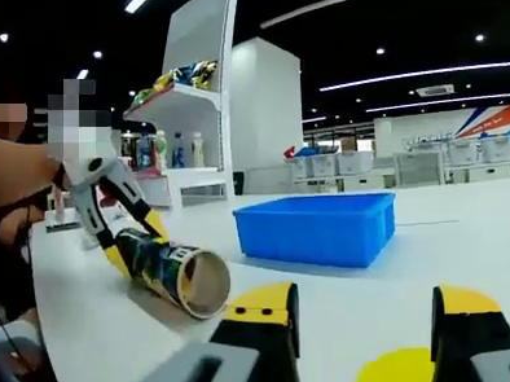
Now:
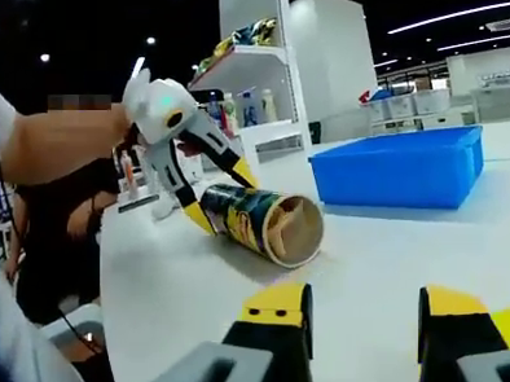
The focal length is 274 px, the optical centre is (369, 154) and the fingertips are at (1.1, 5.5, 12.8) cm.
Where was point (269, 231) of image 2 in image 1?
[183, 279]
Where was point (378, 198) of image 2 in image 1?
[294, 255]
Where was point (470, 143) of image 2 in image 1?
[381, 209]
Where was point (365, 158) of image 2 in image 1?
[283, 217]
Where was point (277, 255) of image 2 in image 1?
[189, 304]
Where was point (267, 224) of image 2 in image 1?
[182, 272]
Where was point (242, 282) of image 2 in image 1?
[157, 326]
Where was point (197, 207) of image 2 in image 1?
[115, 249]
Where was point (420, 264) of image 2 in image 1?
[330, 316]
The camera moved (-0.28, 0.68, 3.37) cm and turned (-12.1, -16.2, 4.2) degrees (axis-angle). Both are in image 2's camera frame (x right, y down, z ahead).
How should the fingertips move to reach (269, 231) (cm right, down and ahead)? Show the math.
In image 1: (183, 279)
Lens distortion: too large to triangulate
Depth ≈ 22.2 cm
Right of the camera ≈ -8.8 cm
Down from the camera ≈ 6.7 cm
Offset = (right, down, depth) − fingertips = (-8.8, 6.7, 22.2) − (1.1, 5.5, 12.8) = (-9.9, 1.2, 9.4) cm
Would the fingertips close on that exact spot? no
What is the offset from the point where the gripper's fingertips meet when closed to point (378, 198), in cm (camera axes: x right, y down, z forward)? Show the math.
In image 1: (294, 255)
Lens distortion: small
Corrected for the turn = (294, 255) rotated by (12.1, 16.2, -4.2) degrees = (380, 193)
Disparity in y = 193 − 198 = -5 px, too small to triangulate
Depth ≈ 35.3 cm
Right of the camera = (x − centre x) × depth ÷ focal length = (378 − 369) × 35.3 ÷ 274 = 1.2 cm
Down from the camera = (y − centre y) × depth ÷ focal length = (198 − 154) × 35.3 ÷ 274 = 5.7 cm
Offset = (right, down, depth) − fingertips = (1.2, 5.7, 35.3) − (1.1, 5.5, 12.8) = (0.1, 0.2, 22.5) cm
Would the fingertips close on that exact spot? no
